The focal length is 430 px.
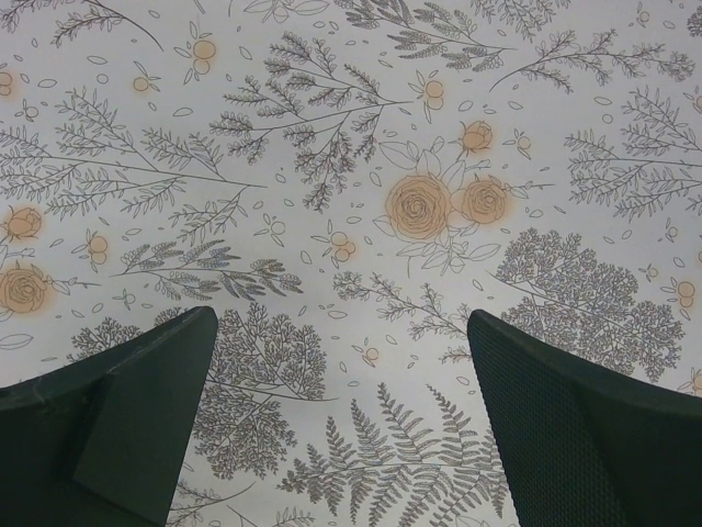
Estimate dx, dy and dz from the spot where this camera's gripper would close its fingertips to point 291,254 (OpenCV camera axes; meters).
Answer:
(-0.029, -0.026, 0.108)

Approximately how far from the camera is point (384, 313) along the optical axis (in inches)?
10.25

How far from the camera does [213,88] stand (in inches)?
9.95

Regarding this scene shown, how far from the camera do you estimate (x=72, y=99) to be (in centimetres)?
24.9

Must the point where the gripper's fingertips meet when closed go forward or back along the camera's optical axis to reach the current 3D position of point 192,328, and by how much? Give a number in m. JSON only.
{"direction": "back", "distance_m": 0.020}

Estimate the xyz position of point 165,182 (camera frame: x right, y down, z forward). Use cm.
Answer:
(-10.5, -5.0, 25.3)

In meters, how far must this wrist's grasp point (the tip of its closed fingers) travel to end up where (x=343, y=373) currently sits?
0.120

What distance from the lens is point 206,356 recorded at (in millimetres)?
143

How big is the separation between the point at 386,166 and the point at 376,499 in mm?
203

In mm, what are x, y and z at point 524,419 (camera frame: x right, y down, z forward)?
(44, 36, 102)

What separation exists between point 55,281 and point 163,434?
191mm

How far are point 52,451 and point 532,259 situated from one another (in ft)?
0.843

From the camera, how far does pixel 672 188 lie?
0.266m

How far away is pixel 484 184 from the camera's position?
0.856 feet

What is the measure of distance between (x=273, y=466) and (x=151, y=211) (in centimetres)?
16.9

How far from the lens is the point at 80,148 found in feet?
0.821

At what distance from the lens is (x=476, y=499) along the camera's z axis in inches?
10.46

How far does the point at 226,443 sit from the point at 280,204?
147mm

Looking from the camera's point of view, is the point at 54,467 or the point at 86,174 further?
the point at 86,174

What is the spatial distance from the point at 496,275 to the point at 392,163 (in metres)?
0.093

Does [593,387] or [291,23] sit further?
[291,23]

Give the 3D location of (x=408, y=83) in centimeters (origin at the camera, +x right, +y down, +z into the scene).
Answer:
(4.0, -11.0, 25.8)

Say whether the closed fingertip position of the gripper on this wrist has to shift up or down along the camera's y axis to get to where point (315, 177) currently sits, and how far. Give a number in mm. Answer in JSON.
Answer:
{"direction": "up", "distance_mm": 72}

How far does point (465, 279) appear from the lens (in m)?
0.262

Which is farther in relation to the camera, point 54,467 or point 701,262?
point 701,262
